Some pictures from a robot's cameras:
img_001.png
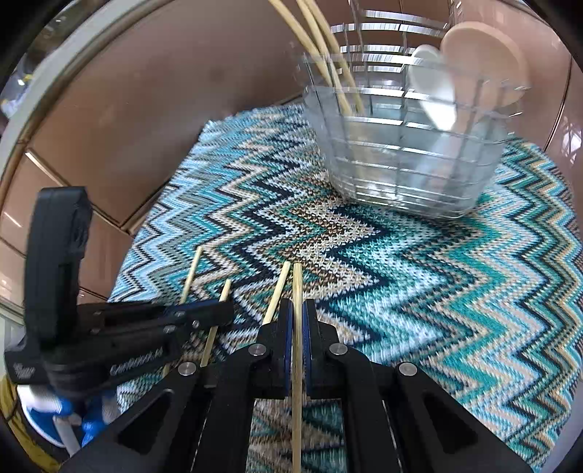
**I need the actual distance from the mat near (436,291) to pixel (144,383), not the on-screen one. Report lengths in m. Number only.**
0.297

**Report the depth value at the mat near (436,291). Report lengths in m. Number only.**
0.141

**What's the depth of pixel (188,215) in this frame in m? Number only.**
0.254

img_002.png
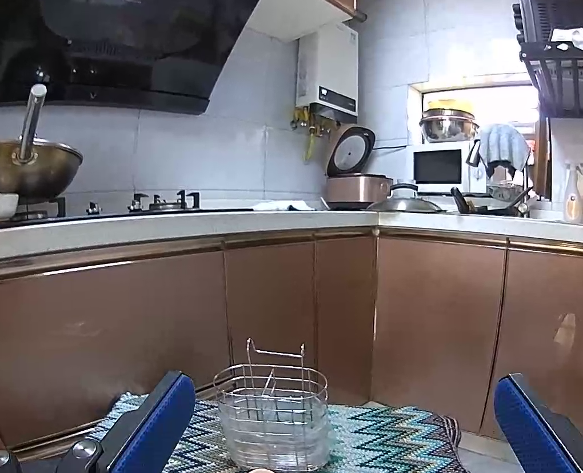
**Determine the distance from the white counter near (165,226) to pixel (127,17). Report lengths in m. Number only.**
0.683

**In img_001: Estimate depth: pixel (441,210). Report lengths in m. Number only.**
0.149

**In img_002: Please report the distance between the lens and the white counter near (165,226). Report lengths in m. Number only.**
0.659

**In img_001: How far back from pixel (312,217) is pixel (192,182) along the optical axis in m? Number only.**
0.086

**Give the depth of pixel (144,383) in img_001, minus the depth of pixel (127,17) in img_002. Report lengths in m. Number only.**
-0.632

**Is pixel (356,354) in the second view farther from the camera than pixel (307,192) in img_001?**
Yes.

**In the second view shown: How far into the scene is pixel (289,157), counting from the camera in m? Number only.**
1.643

